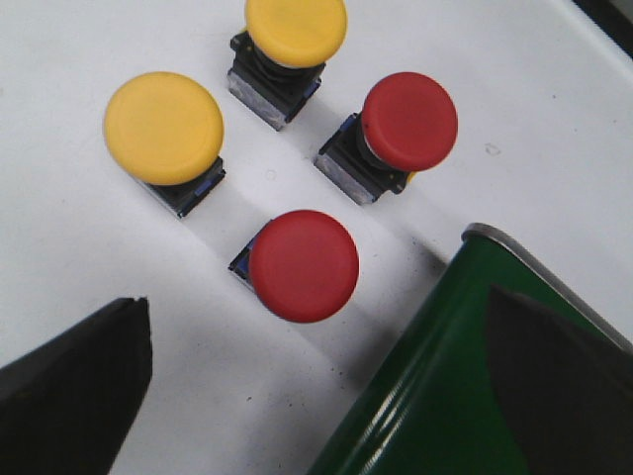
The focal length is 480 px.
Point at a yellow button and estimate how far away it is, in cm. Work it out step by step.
Pixel: (163, 126)
Edge pixels: (104, 128), (223, 128)
Size in pixels = 223 − 104 = 119 px
Physical size ≈ 3.7 cm
Distance = focal length × physical size / size in pixels = 480 × 3.7 / 119 = 14.9 cm
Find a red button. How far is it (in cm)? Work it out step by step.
Pixel: (304, 256)
Edge pixels: (304, 210), (304, 322)
Size in pixels = 322 − 210 = 112 px
Physical size ≈ 3.8 cm
Distance = focal length × physical size / size in pixels = 480 × 3.8 / 112 = 16.3 cm
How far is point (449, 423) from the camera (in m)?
0.17
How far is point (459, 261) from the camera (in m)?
0.19
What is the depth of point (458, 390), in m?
0.18
